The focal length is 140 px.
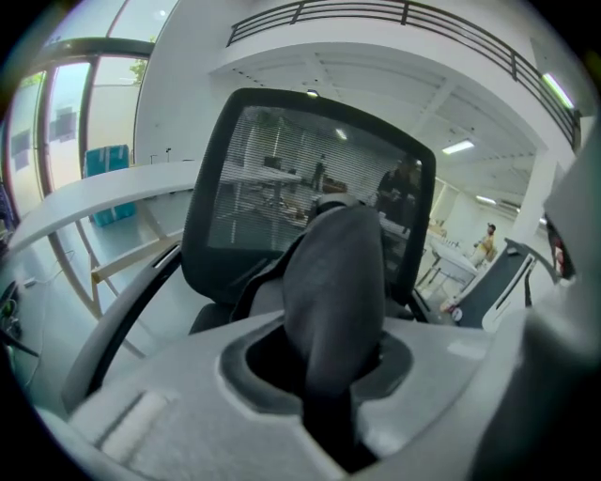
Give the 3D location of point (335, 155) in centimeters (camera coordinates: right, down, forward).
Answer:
(5.5, -15.9, 24.5)

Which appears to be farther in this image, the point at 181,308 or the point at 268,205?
the point at 181,308

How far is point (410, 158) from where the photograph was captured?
25.0 cm

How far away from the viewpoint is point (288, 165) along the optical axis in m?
0.24

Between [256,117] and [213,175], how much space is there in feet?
0.47

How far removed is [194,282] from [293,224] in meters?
0.23

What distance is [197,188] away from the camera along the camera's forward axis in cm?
21.7

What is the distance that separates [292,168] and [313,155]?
4.7cm

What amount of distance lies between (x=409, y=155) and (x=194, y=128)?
3.53 m

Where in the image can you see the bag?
(337, 281)

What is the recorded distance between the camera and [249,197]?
24.3cm

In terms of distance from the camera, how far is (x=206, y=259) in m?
0.23

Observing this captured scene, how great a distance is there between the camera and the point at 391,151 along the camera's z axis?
0.811 feet

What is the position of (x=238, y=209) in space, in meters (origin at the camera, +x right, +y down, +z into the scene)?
(-0.126, -0.053, 0.243)

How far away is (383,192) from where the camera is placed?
258 mm

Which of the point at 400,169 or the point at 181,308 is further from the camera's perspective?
the point at 181,308

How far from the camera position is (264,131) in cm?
23.0

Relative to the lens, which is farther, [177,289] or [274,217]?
[177,289]
